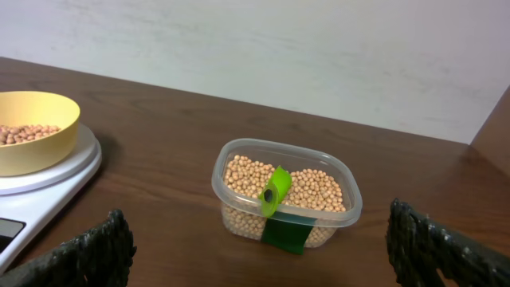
Input: Along the approach direction, how far must the gripper still advance to reach the scale at (37, 192)?
Output: 5.7 inches
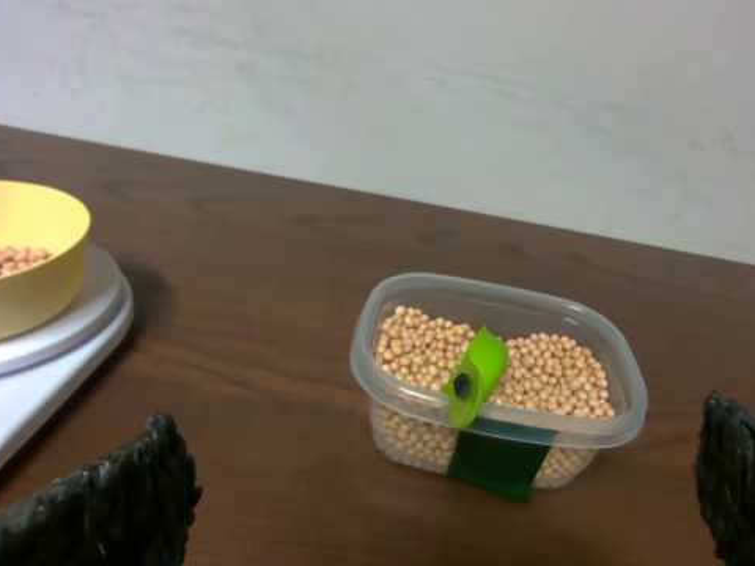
Input: Along the approach direction, how far must the gripper still advance to reach the scale at (7, 379)?
Output: 5.7 inches
